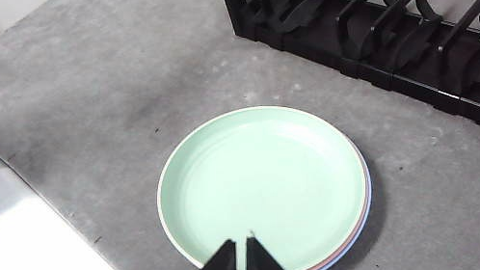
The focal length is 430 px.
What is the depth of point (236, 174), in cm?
47.0
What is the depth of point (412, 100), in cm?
48.2
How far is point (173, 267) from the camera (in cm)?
43.2
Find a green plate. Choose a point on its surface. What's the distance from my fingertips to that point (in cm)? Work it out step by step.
Where the fingertips would meet: pixel (242, 253), depth ≈ 12.3 cm
Green plate: pixel (268, 174), depth ≈ 45.9 cm
Ahead = object depth - fingertip depth = 45.9 - 12.3 = 33.6 cm
Right of the fingertips ≈ 3.0 cm
Down from the fingertips ≈ -0.3 cm
Distance = √(ahead² + right² + down²) = √(33.6² + 3.0² + (-0.3)²) = 33.7 cm
